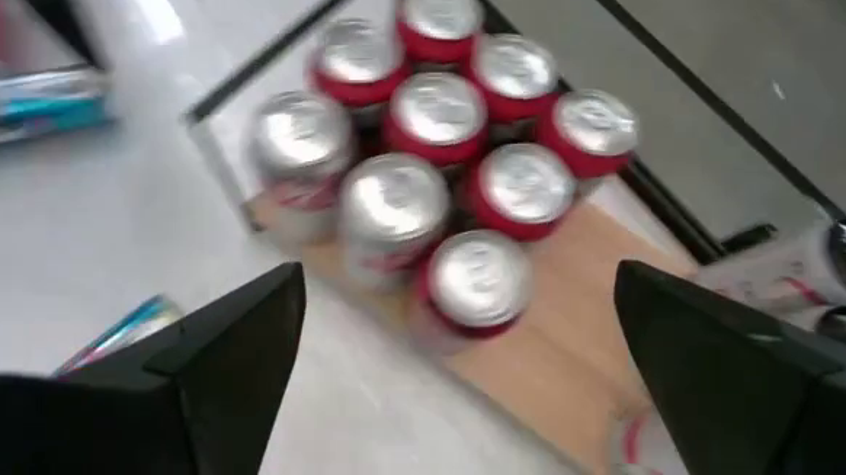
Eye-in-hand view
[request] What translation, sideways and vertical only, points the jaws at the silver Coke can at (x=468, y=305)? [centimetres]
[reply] right 2 and down 8
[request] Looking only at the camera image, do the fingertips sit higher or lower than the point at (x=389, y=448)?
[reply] higher
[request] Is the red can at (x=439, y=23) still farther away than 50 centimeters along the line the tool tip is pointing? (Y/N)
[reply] N
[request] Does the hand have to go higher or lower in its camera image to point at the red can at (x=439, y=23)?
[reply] up
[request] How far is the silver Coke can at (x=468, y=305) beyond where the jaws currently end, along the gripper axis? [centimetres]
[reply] 12
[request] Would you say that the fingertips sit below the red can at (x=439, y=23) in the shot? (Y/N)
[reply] Y
